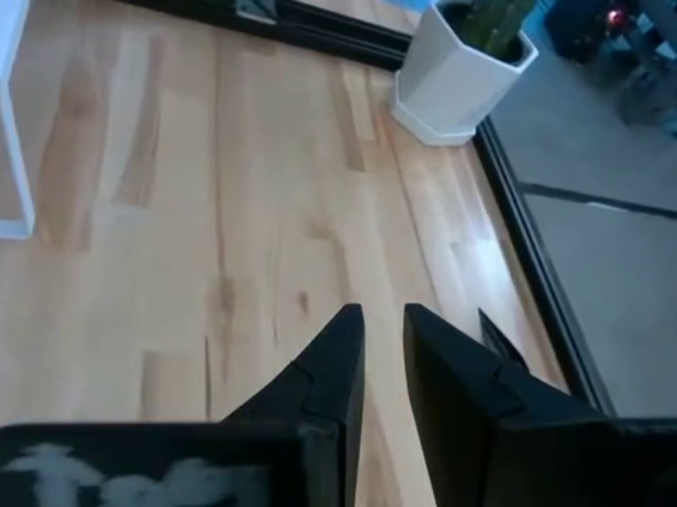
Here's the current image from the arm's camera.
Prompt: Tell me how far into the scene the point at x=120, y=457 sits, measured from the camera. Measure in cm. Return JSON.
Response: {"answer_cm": 3.6}

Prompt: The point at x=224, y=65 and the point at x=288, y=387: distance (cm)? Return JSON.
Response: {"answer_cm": 52.9}

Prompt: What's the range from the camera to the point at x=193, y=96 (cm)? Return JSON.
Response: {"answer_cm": 48.1}

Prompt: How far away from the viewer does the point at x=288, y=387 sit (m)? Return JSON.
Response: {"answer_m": 0.066}

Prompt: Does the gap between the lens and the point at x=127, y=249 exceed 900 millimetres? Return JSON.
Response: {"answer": false}

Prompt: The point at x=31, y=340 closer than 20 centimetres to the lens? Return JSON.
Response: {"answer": false}

